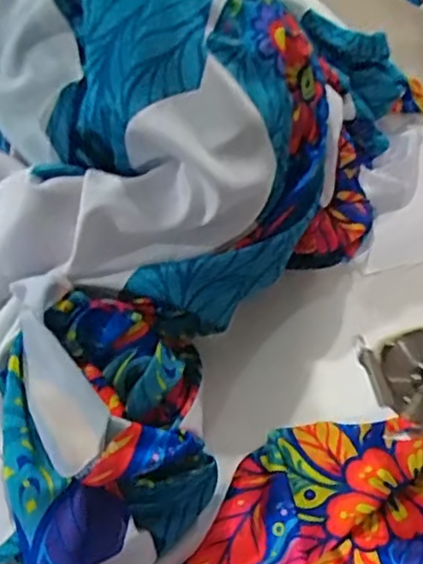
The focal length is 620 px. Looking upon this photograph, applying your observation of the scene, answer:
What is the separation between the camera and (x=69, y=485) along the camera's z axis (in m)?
0.382

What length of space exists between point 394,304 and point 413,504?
17.5cm

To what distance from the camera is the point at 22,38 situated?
19.20 inches

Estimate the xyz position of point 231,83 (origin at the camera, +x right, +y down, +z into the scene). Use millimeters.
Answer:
(15, -124, 460)

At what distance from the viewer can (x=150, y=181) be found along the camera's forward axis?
46.1 centimetres

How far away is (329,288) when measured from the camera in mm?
564

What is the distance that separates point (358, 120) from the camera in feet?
1.947

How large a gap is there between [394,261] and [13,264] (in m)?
0.321

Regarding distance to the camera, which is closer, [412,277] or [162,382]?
[162,382]

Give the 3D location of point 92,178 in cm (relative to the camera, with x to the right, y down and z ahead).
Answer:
(-8.0, -6.4, 45.9)

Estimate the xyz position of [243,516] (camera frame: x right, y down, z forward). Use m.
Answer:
(0.025, 0.186, 0.467)

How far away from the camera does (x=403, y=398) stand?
1.419ft

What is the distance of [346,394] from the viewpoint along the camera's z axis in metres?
0.510

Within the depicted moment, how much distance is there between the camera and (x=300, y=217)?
50.2cm

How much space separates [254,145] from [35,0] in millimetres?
173

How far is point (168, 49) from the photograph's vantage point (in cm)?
45.1

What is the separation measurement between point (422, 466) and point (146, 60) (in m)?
0.345

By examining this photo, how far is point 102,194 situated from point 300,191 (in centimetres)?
14.9

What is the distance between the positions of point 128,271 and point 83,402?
10.9cm
